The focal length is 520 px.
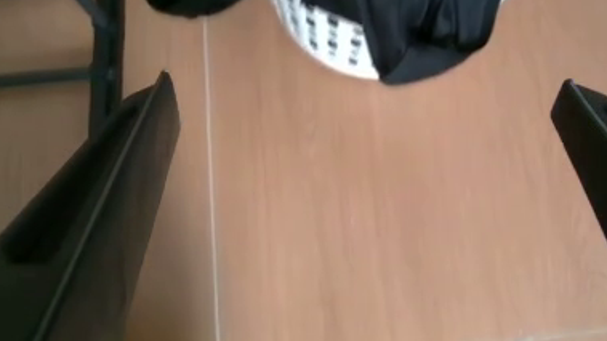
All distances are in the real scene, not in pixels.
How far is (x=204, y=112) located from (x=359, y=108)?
23.2 centimetres

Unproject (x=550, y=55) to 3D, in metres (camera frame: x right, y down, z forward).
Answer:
(0.387, -0.180, 0.786)

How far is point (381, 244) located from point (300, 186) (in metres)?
0.14

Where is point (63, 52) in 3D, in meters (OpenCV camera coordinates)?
(-0.372, -0.184, 0.810)

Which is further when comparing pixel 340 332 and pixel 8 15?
pixel 8 15

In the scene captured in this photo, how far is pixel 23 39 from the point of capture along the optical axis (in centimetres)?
81.6

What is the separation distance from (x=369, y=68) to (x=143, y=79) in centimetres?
34.7

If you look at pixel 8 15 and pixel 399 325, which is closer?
pixel 399 325

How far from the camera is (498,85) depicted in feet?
2.55

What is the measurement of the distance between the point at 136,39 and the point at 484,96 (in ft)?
1.78

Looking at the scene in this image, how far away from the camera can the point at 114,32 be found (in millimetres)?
791

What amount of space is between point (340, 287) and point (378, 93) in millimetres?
287

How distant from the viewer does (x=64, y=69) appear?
0.80m

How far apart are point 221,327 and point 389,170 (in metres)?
0.32

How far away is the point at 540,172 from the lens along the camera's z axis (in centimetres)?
74.9

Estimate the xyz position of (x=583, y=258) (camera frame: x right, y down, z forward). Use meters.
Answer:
(0.394, 0.124, 0.724)

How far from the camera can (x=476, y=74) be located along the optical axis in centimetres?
78.2

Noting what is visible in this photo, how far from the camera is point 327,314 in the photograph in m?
0.72

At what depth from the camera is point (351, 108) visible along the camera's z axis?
77.6cm

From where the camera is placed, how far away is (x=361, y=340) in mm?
710
